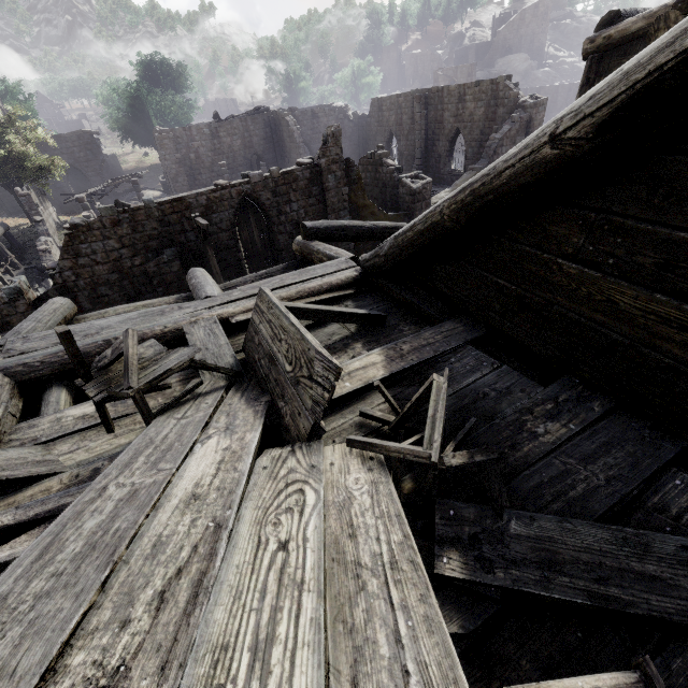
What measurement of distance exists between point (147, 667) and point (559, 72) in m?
107

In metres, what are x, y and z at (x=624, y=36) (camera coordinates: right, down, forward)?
(5.51, -6.06, 6.77)

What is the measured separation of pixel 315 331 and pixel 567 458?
8.99 ft

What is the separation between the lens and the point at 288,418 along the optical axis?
7.95ft

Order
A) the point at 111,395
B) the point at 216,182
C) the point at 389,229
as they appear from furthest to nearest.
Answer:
the point at 216,182, the point at 389,229, the point at 111,395

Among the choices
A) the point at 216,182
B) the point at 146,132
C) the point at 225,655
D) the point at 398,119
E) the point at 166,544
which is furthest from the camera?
the point at 146,132

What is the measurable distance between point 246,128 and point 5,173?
18022 mm

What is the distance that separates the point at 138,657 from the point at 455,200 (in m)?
3.23

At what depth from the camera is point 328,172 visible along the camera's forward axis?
16500 millimetres

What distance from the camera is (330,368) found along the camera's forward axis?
2111mm

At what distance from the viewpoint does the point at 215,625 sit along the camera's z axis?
1010mm

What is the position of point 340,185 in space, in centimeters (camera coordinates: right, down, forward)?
(-19, -788, 1709)

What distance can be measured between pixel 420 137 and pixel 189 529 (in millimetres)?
34511

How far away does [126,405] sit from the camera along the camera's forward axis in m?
3.22

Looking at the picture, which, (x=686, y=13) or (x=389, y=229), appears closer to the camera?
(x=686, y=13)

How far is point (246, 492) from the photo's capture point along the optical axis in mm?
1606

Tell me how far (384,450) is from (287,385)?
0.96 m

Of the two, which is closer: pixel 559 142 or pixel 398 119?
pixel 559 142

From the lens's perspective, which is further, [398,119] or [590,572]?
[398,119]

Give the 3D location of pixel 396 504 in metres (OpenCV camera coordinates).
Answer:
(0.24, 0.73, 1.56)

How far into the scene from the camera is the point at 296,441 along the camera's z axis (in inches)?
89.4

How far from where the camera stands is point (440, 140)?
28.5 metres

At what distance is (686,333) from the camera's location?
6.50ft
